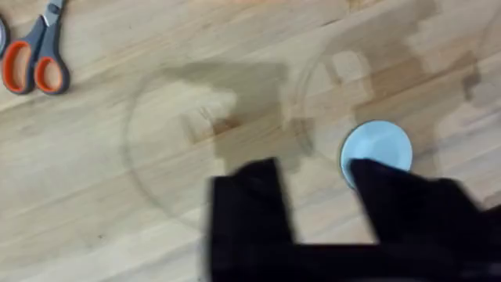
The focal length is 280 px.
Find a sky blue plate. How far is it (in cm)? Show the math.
Location: (378, 141)
Opposite edges: (341, 160), (409, 139)
Size in the image = sqrt((409 - 341)^2 + (160 - 139)^2) = 71 px
Actual size ≈ 11.1 cm
Depth = focal length * actual size / size in the image = 280 * 11.1 / 71 = 43.8 cm
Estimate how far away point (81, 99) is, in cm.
38.9
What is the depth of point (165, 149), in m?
0.409
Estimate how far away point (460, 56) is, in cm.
43.6
